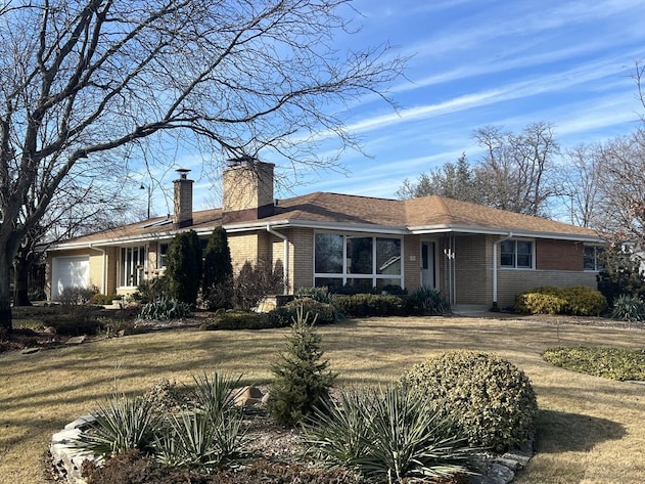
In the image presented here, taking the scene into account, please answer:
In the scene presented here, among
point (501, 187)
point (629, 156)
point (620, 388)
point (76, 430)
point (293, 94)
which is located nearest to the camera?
point (76, 430)

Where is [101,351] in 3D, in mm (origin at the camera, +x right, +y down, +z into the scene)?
(-3954, 1959, 11075)

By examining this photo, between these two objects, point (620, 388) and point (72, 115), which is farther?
point (72, 115)

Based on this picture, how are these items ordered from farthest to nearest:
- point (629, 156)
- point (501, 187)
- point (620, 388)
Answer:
point (501, 187), point (629, 156), point (620, 388)

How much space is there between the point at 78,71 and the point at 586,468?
36.0ft

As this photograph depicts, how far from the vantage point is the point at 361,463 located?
15.5ft

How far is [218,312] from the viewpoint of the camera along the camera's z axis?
1501 centimetres

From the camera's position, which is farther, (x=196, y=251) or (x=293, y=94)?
(x=196, y=251)

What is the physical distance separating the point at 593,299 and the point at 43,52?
17946mm

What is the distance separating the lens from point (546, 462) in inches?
222

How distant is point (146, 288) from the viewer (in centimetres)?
1954

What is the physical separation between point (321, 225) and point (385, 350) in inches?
323

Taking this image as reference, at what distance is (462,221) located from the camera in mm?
20988

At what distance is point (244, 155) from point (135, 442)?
8220mm

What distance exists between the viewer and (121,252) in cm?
2824

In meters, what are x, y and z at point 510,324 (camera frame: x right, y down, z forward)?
(4.89, 2.15, 16.08)

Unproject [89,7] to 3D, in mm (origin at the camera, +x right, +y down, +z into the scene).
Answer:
(-4292, -4310, 11387)

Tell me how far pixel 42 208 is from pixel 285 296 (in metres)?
6.58

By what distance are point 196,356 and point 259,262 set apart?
8.74 m

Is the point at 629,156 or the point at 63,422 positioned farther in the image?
the point at 629,156

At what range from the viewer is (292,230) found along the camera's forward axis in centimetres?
1897

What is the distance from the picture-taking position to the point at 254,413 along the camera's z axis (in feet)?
22.8

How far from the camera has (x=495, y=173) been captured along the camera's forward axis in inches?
1936
